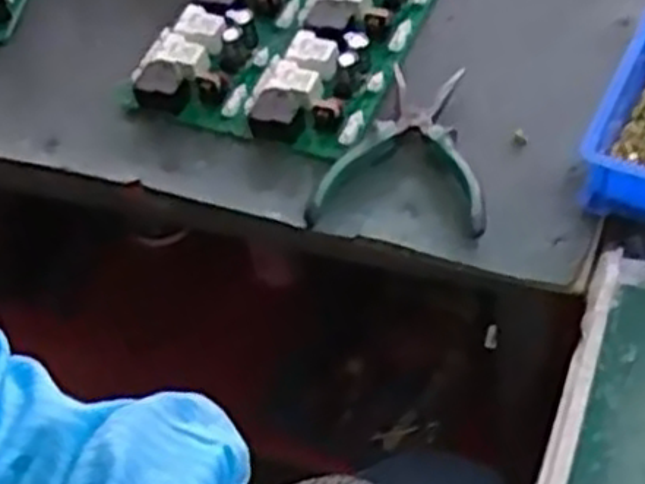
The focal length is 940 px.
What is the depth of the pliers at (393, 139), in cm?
62.6
